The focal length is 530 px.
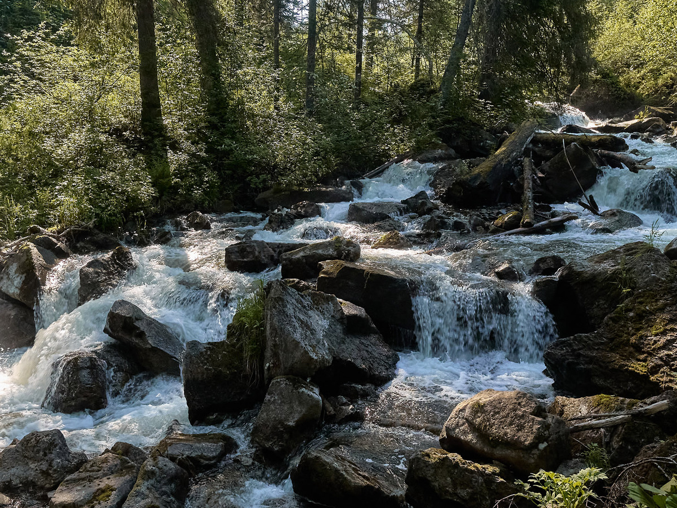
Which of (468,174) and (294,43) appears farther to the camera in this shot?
(294,43)

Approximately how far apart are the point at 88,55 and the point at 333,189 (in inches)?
330

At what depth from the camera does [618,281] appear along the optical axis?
6.87m

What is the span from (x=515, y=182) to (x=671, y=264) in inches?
336

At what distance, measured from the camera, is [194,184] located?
14.5m

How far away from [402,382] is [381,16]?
2496 cm

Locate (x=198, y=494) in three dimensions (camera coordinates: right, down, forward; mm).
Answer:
(-1402, 2410, 5088)

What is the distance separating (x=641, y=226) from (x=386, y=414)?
332 inches

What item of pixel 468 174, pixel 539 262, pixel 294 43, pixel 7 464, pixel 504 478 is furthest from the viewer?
pixel 294 43

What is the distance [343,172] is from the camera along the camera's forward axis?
58.7 feet

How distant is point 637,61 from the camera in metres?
29.4

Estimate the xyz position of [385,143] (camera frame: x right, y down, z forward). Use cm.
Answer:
(159, -378, 1922)

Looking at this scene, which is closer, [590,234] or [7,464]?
[7,464]

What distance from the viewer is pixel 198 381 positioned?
6.70m

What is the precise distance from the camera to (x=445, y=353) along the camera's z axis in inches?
325

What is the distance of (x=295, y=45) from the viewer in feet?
81.1

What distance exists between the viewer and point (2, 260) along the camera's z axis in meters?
9.87

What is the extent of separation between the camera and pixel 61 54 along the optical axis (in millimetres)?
15979

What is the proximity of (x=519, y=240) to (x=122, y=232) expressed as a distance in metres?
8.72

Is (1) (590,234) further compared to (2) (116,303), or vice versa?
(1) (590,234)

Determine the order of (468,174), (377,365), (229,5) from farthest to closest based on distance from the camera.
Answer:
1. (229,5)
2. (468,174)
3. (377,365)

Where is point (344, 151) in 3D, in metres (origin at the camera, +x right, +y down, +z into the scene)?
(0.13, -3.35, 18.28)

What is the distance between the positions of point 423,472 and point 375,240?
25.4ft
